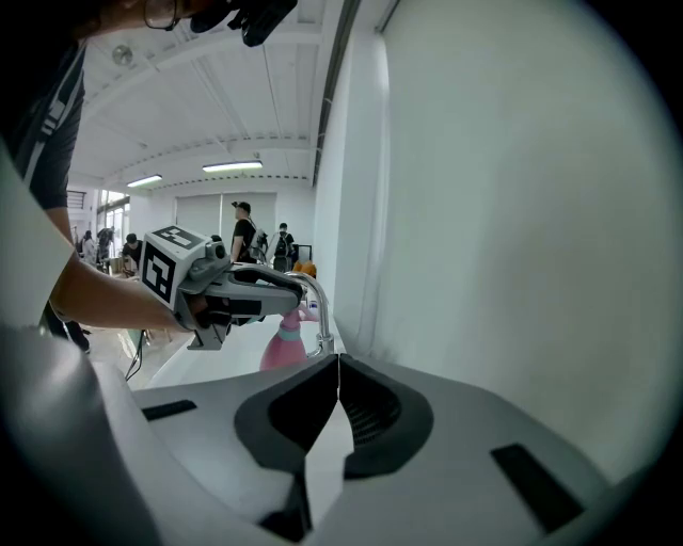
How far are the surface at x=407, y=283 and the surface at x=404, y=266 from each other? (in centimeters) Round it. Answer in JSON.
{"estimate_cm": 5}

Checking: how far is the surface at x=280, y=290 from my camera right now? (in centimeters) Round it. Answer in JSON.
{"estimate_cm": 17}

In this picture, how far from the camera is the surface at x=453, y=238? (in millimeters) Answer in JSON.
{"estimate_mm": 295}

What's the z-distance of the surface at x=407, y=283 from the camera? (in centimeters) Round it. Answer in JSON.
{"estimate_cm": 46}

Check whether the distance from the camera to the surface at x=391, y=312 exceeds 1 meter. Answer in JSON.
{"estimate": false}

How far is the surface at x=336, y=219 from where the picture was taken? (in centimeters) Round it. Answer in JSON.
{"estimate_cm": 62}

